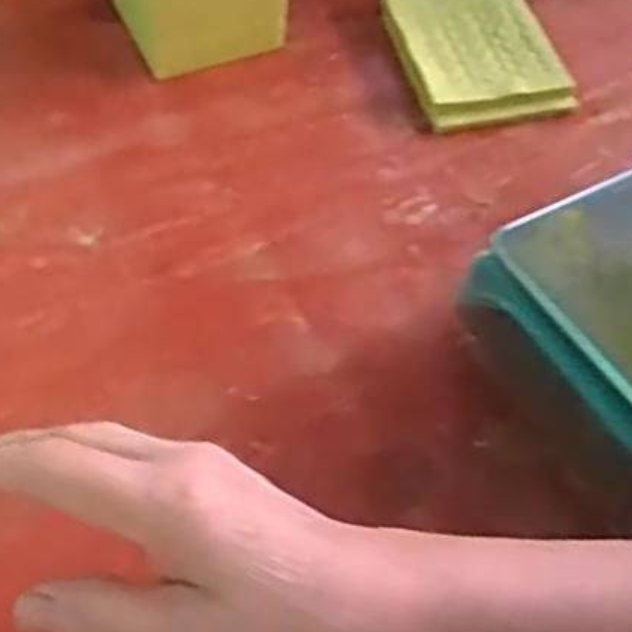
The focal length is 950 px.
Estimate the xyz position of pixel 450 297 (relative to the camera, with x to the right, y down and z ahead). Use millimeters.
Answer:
(89, -13, 639)

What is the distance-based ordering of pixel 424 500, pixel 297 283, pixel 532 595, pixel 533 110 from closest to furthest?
pixel 532 595 < pixel 424 500 < pixel 297 283 < pixel 533 110

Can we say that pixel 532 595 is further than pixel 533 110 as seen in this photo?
No

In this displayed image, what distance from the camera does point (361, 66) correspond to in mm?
797

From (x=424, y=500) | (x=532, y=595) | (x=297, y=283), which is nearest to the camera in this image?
(x=532, y=595)

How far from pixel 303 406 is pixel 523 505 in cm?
14.2

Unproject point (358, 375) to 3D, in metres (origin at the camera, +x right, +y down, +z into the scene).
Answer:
(0.027, 0.038, 0.611)

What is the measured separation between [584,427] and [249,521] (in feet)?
1.05

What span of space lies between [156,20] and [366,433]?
1.303 ft

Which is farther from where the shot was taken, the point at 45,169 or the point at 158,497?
the point at 45,169

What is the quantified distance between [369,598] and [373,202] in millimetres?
434

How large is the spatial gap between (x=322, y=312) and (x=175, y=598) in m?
0.35

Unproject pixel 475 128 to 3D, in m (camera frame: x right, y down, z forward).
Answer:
(0.124, -0.147, 0.743)

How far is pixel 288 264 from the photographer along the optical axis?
65.8cm

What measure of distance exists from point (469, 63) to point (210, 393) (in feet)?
1.20

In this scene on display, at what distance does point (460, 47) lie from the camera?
0.79 metres

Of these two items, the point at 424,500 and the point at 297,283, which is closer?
the point at 424,500

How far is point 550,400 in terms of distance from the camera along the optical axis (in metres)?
0.58

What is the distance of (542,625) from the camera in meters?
0.33

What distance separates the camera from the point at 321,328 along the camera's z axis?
24.90 inches

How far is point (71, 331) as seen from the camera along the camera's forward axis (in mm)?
621

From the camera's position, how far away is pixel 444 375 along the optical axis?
608 mm

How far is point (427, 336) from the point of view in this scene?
2.053 ft
